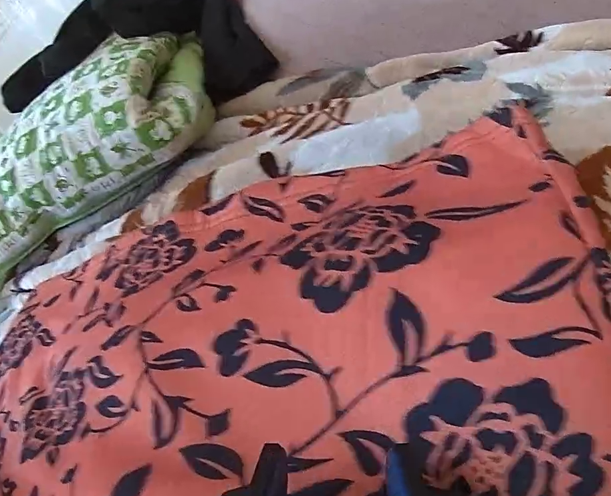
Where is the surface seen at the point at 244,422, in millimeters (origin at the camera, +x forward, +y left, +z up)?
(151, 25, -68)

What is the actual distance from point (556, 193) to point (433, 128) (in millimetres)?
152

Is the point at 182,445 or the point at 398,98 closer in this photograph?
the point at 182,445

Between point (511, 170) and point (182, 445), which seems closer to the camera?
point (182, 445)

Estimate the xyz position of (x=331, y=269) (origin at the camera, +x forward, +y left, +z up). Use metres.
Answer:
(0.183, -0.012, -0.010)

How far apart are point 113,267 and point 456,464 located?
0.981ft

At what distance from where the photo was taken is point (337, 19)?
0.420m

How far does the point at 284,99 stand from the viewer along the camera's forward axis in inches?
18.16

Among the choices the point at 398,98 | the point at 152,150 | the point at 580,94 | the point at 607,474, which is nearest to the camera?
the point at 607,474

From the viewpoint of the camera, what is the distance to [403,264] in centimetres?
16.5

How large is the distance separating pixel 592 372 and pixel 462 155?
0.155 meters

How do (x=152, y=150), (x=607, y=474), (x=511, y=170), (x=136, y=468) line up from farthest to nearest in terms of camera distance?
(x=152, y=150)
(x=511, y=170)
(x=136, y=468)
(x=607, y=474)

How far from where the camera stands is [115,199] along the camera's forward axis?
0.498 m

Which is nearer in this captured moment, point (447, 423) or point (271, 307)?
point (447, 423)

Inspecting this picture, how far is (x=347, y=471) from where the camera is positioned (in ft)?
0.386

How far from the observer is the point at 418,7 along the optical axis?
0.388 meters

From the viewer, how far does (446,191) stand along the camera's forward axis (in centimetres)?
20.6

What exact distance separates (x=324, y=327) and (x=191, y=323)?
3.10 inches

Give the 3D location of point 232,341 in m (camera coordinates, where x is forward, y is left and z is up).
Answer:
(0.183, 0.034, -0.042)

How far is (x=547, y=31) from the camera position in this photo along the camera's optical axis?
1.118 ft

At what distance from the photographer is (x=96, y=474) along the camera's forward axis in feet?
0.513

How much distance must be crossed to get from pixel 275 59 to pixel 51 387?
0.401 meters
